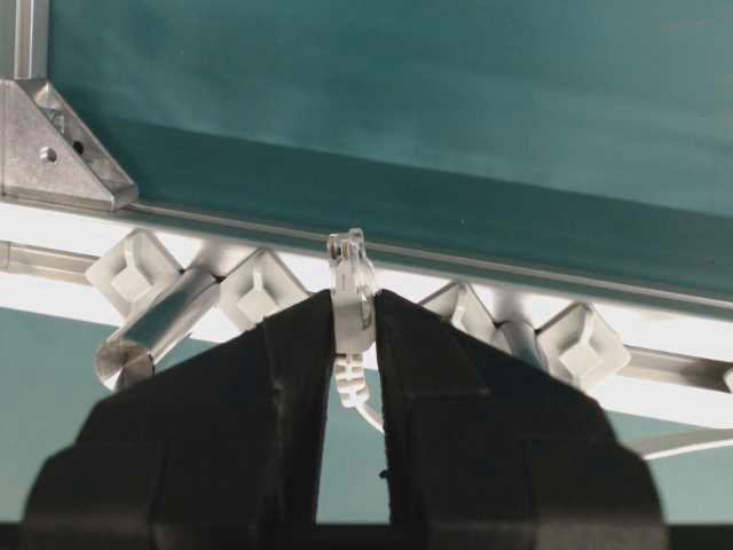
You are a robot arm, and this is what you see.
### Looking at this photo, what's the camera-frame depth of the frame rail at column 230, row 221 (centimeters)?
approximately 20.9 cm

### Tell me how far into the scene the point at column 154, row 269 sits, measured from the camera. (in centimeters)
approximately 19.0 cm

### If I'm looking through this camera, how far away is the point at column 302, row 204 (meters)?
approximately 0.213 m

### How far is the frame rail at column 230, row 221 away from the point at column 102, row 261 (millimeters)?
approximately 37 mm

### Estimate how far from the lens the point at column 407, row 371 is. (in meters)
approximately 0.099 m

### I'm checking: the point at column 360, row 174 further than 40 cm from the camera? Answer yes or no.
no

